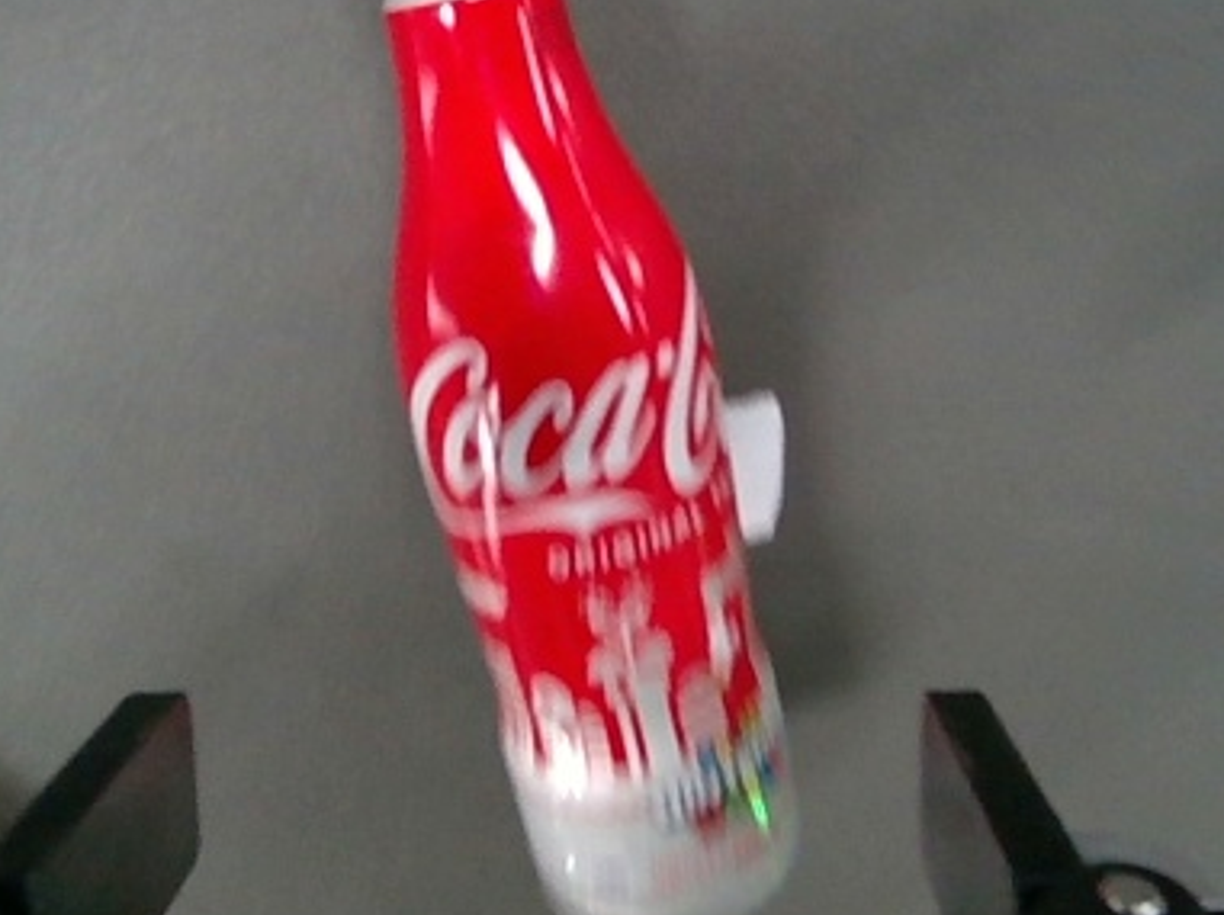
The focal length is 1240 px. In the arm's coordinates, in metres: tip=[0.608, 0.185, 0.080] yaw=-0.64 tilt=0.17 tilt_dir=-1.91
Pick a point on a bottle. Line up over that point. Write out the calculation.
Bottle: pixel (560, 415)
Spot straight below the gripper: (545, 586)
Gap right in the image ≈ 0.003 m
Gap up in the image ≈ 0.027 m
Image right, in the arm's axes = (cos(yaw), sin(yaw)) = (cos(-0.64), sin(-0.64)) = (0.802, -0.597)
Image up, in the arm's axes = (-sin(yaw), cos(yaw)) = (0.597, 0.802)
Move = gap right × image right + gap up × image up = 0.003 × (0.802, -0.597) + 0.027 × (0.597, 0.802) = (0.019, 0.020) m
Target = tip + move = (0.608, 0.185) + (0.019, 0.020) = (0.627, 0.205) m
Length of the move = √(0.019² + 0.020²) = 0.028 m
Lined up before the move (within 0.02 m)? 0.028 ≥ 0.02, so no
